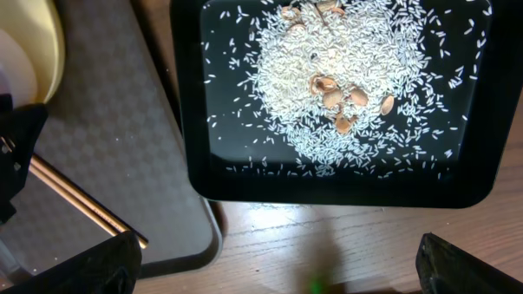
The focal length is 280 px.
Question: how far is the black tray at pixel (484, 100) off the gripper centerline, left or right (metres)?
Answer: right: 0.183 metres

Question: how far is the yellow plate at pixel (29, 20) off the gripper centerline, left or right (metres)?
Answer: left: 0.224 metres

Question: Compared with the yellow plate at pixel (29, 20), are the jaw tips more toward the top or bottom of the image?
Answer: bottom

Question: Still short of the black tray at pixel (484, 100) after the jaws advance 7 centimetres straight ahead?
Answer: yep

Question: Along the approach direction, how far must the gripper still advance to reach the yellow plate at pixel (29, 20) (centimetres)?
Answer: about 20.8 centimetres

